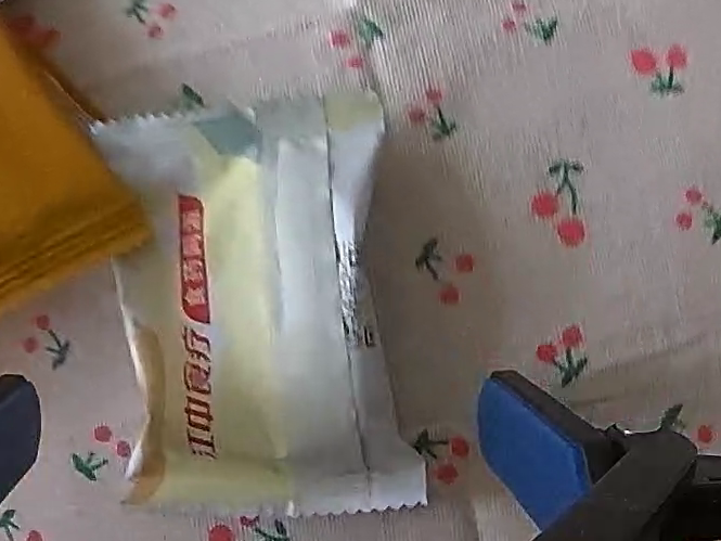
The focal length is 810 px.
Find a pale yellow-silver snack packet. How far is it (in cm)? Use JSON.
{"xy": [248, 306], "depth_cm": 16.2}
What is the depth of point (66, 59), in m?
0.203
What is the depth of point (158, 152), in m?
0.176
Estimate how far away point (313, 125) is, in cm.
17.3
